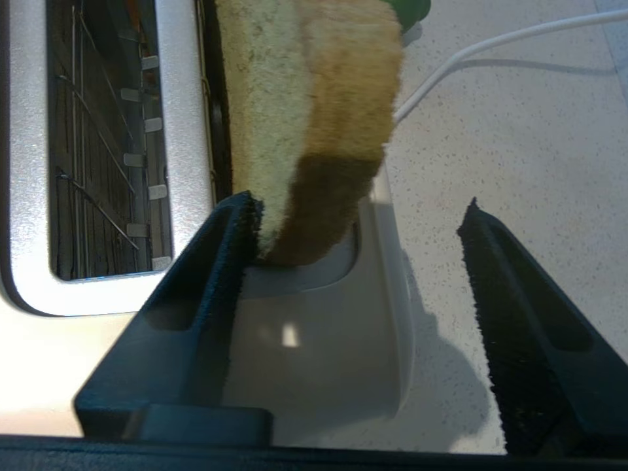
Distance of the surface at (513, 64) from the lens?
Answer: 0.39 m
How far do you reckon the surface at (509, 311) is from the surface at (408, 229)?
Answer: 0.23 m
How much is the distance from the surface at (513, 64) to the surface at (591, 350)?
Answer: 0.39 m
Looking at this photo, what's the depth of the surface at (48, 394)?
Answer: 0.10 m
